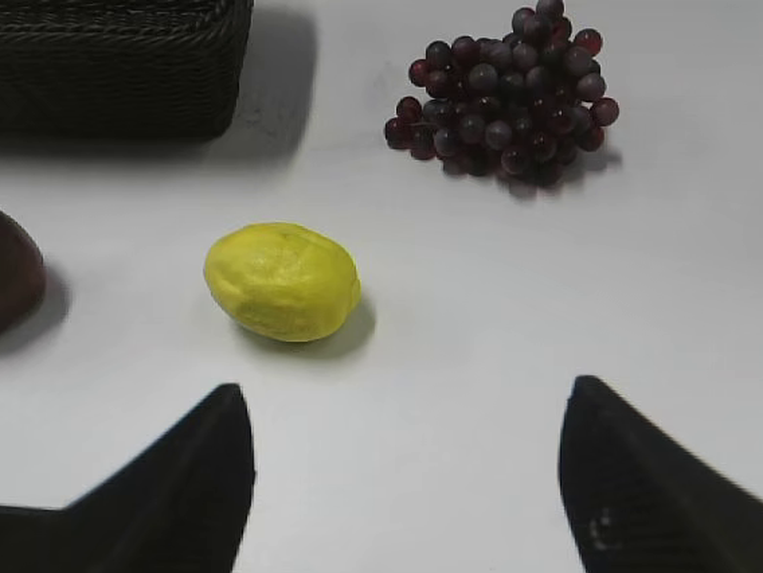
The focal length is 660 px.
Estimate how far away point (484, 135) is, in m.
0.462
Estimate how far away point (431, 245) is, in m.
0.452
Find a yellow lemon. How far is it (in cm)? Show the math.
Location: (282, 281)
Opposite edges: (213, 246), (350, 315)
Span in pixels = sqrt((350 - 213)^2 + (315 - 246)^2) = 153 px
Real span: about 8.8 cm
Distance = focal length * real span / span in pixels = 660 * 8.8 / 153 = 38.0 cm
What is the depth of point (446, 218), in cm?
46.7
